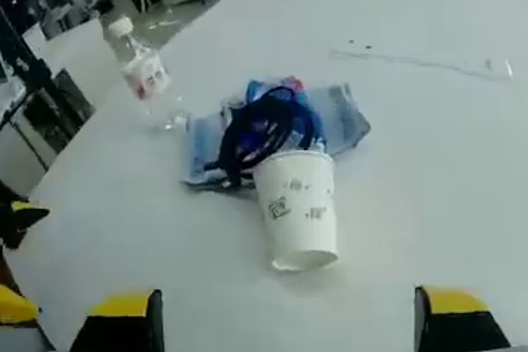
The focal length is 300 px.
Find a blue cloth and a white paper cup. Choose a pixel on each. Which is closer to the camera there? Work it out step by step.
Blue cloth: at (342, 127), depth ~ 31.1 cm
White paper cup: at (296, 180), depth ~ 22.6 cm
Comparison: 22.6 < 31.1
Closer to the camera: white paper cup
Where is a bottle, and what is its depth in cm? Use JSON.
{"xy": [146, 75], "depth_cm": 34.0}
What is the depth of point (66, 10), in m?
3.978
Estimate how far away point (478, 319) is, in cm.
7.5
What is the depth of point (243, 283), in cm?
24.5
